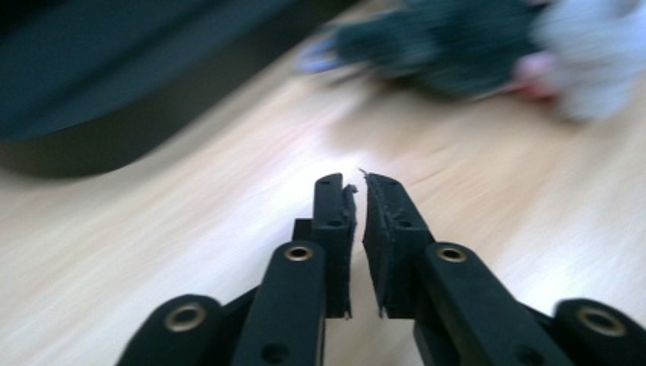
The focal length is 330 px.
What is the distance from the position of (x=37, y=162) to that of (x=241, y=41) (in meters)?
0.100

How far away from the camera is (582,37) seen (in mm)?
127

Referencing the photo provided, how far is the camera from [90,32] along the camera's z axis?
19.8 cm

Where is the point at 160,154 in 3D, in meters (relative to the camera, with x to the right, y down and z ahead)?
(-0.076, -0.013, 0.154)

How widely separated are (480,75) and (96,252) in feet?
0.589

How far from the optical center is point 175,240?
134 millimetres

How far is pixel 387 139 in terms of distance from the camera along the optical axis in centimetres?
15.4

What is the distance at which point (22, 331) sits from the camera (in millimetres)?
119

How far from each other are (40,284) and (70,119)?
0.065 m

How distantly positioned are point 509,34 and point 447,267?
12.1 centimetres

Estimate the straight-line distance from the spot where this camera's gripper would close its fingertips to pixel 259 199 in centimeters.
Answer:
4.6

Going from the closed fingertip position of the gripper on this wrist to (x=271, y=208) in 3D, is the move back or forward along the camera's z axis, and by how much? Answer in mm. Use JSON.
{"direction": "forward", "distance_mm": 26}

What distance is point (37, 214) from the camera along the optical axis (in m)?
0.142

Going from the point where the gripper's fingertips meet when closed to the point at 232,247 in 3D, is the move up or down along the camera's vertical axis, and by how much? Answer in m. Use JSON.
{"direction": "down", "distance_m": 0.018}

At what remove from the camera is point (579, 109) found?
14.6cm

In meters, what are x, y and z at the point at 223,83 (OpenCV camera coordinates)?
(-0.048, -0.048, 0.159)

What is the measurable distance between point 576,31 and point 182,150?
17.3 cm

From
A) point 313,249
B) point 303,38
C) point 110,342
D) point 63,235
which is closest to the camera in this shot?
point 313,249

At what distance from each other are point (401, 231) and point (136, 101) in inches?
4.72

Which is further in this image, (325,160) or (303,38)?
(303,38)

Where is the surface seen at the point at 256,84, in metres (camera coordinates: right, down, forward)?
(-0.035, -0.052, 0.174)

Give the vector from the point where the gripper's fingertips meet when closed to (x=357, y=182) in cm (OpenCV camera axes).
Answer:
(0.5, -0.8, 3.0)

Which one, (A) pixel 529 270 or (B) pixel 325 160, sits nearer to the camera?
(A) pixel 529 270

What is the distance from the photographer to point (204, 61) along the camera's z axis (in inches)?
5.67

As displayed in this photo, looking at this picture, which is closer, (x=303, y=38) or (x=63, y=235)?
(x=63, y=235)

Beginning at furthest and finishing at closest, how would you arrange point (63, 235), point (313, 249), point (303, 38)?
point (303, 38)
point (63, 235)
point (313, 249)

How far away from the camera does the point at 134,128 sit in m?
0.141
